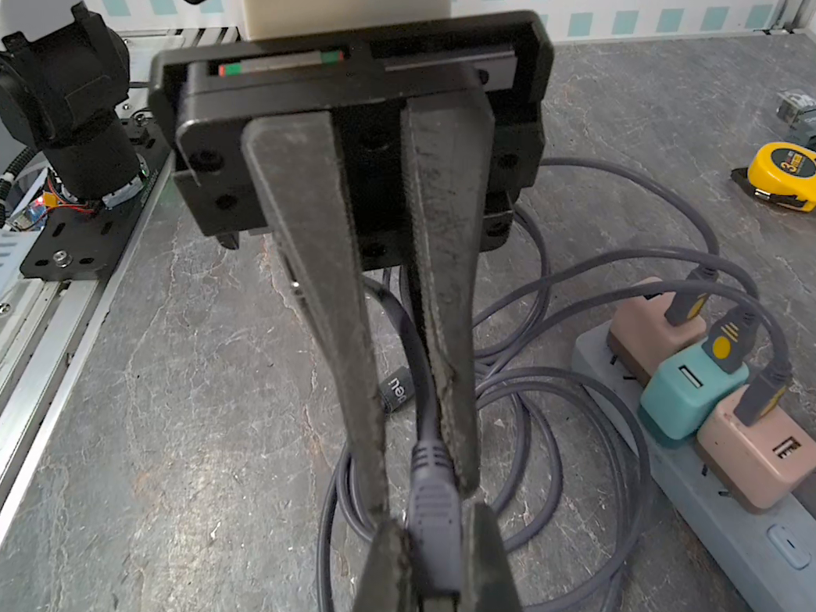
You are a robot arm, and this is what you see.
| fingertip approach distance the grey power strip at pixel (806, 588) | 0.090 m |
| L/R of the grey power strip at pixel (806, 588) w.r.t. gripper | right |
